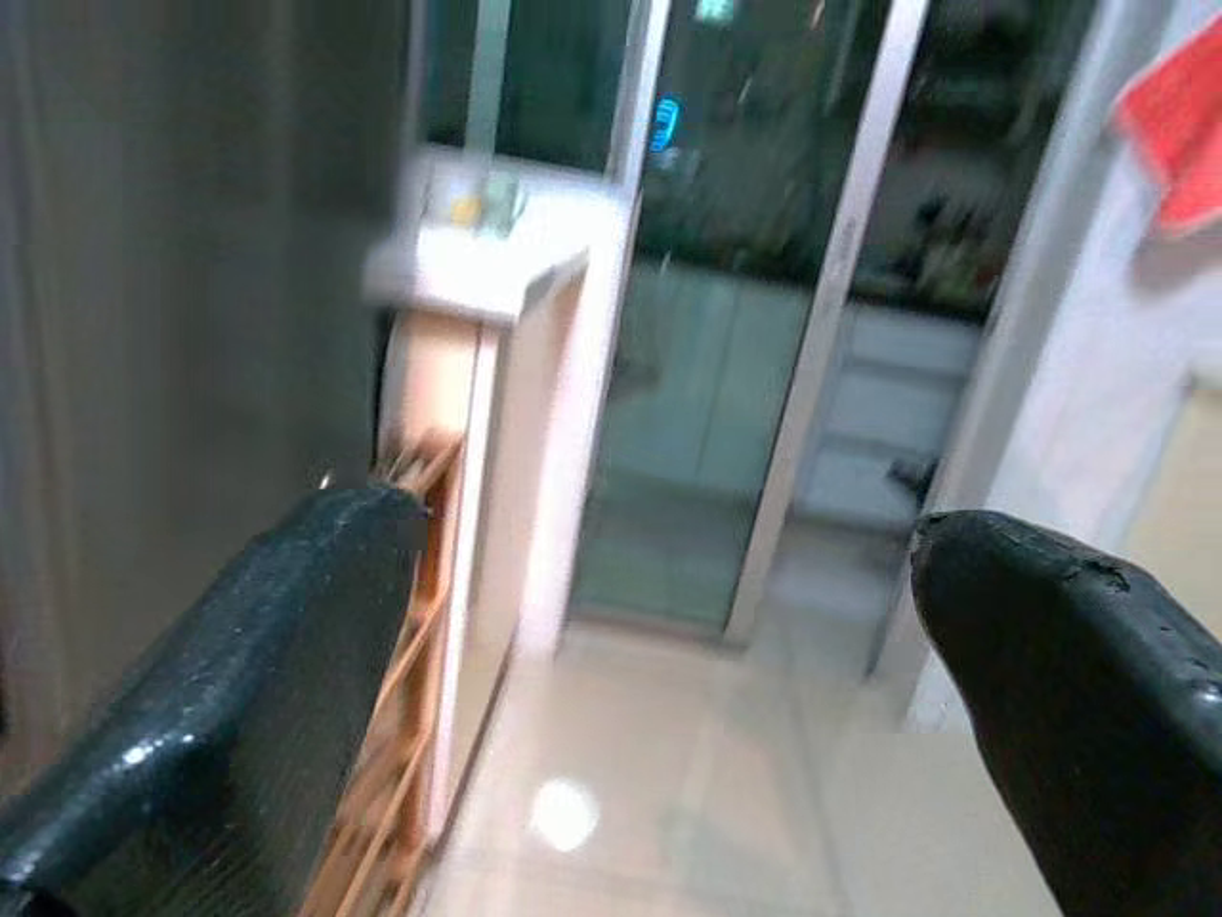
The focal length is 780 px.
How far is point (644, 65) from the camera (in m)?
1.090
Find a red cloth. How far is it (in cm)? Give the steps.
Location: (1169, 113)
Edges: (1169, 56), (1169, 234)
Size in the image = 234 − 56 = 178 px
Physical size ≈ 22.5 cm
Distance = focal length × physical size / size in the image = 780 × 22.5 / 178 = 98.6 cm
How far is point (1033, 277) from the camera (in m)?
1.192
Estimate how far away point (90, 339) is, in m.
0.242
